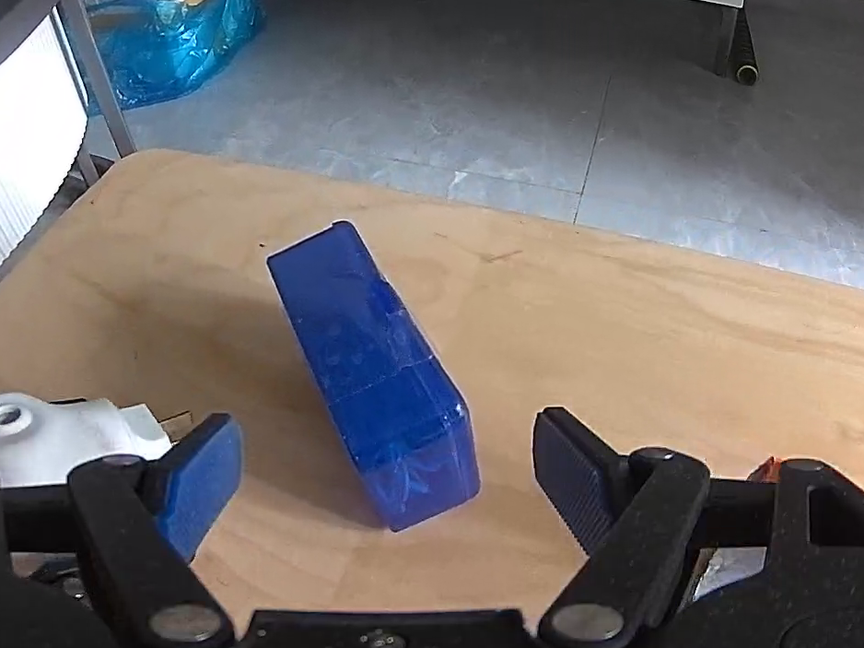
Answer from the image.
**What would you say the width of the blue floss box is?**
3.2 centimetres

**Report the longest visible dimension of the blue floss box.**
9.6 centimetres

**If I'm looking through this camera, how far away is the blue floss box?**
17.4 centimetres

